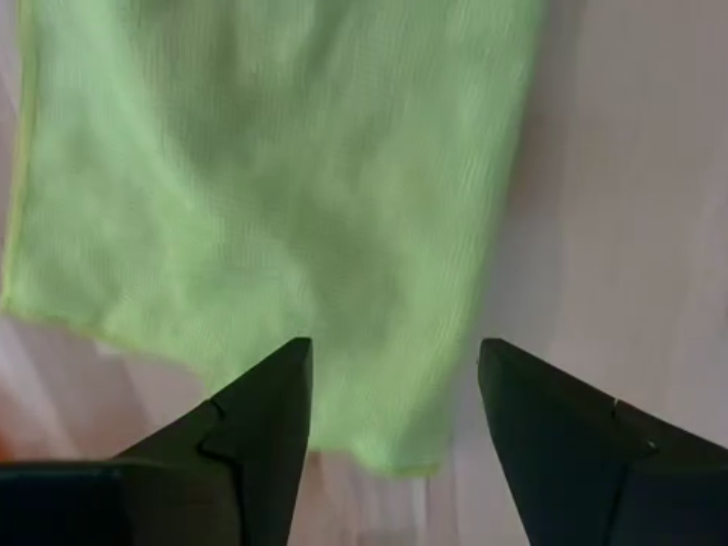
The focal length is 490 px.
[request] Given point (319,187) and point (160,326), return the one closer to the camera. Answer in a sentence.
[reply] Point (319,187) is the nearer one.
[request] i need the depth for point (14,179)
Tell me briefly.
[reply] 17.3cm or so.
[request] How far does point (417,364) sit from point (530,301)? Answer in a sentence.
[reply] The distance is about 4.8cm.
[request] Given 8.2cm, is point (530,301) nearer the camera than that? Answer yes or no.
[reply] no
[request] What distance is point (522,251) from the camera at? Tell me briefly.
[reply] Approximately 16.6cm.
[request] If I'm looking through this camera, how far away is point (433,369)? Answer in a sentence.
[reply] I'd estimate 19.0cm.
